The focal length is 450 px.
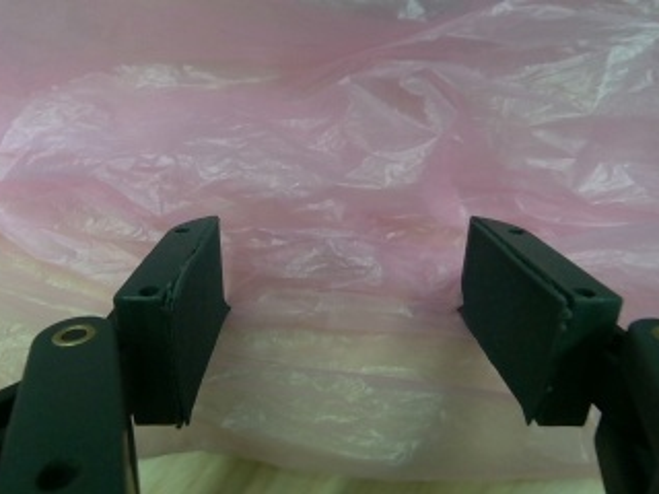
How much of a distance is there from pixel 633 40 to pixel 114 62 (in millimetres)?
186

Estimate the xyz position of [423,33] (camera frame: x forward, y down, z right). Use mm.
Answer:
(159, -76, 33)

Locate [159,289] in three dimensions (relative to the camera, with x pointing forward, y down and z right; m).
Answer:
(0.073, 0.007, -0.028)

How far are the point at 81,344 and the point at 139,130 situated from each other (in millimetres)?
96

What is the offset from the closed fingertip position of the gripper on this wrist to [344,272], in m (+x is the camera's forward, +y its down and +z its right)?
(0.011, 0.001, 0.000)

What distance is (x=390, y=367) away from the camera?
0.113 metres

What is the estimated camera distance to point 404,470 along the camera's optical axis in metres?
0.101

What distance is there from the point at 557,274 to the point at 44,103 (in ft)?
0.541

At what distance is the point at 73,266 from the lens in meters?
0.121

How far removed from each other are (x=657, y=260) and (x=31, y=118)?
0.199 meters

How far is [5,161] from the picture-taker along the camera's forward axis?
0.135 metres

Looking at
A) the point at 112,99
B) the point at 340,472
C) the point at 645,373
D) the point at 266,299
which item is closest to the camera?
the point at 645,373

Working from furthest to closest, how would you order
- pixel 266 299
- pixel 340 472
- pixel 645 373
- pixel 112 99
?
pixel 112 99
pixel 266 299
pixel 340 472
pixel 645 373

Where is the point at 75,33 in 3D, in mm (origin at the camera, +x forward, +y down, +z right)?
(154, -77, -91)

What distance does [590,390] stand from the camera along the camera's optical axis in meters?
0.077

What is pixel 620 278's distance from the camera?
0.127 m

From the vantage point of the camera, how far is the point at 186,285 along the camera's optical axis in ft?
0.255

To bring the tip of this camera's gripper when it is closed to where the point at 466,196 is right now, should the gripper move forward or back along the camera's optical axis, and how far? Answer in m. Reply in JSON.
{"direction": "forward", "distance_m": 0.026}

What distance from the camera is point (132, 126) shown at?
0.469 ft

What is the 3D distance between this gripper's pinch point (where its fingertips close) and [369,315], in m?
0.015

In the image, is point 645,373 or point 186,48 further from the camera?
point 186,48

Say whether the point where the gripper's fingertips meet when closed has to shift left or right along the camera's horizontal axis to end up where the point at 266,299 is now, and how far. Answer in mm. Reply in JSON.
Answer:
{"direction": "left", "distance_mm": 22}

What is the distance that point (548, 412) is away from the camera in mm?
77

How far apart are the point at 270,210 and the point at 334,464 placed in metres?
0.071

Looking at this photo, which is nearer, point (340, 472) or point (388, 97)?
point (340, 472)

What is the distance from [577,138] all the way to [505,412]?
9.4cm
